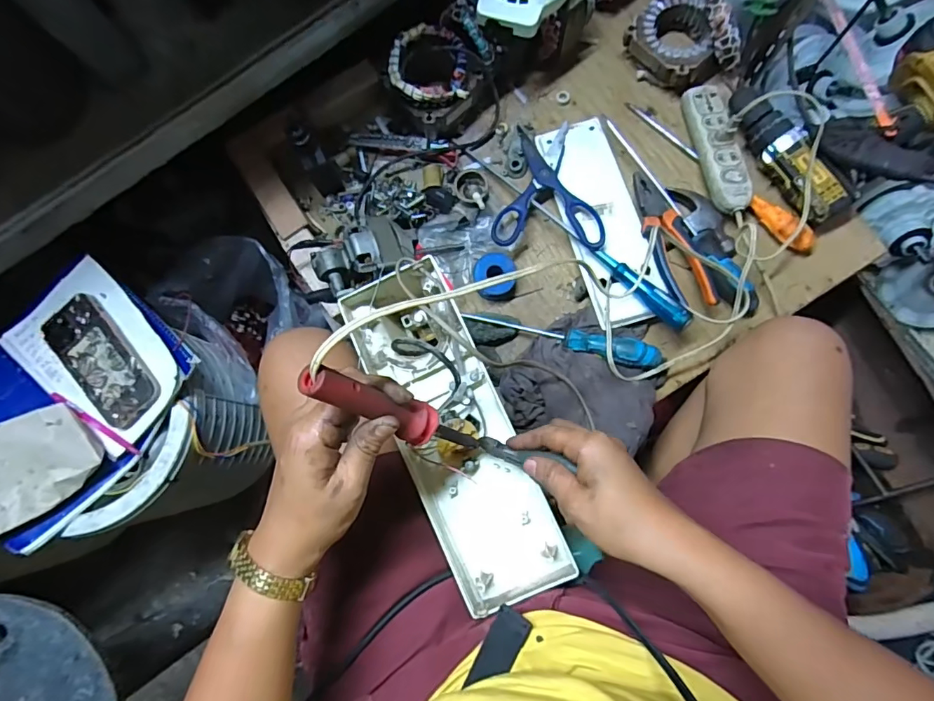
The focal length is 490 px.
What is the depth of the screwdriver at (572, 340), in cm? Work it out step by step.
Edge pixels: (465, 318), (656, 347)
Real span across the view ≈ 23.6 cm
Apparent span = √((656 − 465)² + (347 − 318)²) = 193 px
Depth = focal length × real span / apparent span = 490 × 23.6 / 193 = 59.9 cm
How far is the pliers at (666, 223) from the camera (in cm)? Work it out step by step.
Edge pixels: (637, 171), (708, 306)
Real span across the view ≈ 18.7 cm
Apparent span = √((708 − 637)² + (306 − 171)²) = 153 px
Depth = focal length × real span / apparent span = 490 × 18.7 / 153 = 59.9 cm
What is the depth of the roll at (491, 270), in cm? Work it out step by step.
Edge pixels: (494, 252), (494, 301)
Real span across the view ≈ 6.3 cm
Apparent span = 301 − 252 = 49 px
Depth = focal length × real span / apparent span = 490 × 6.3 / 49 = 63.0 cm
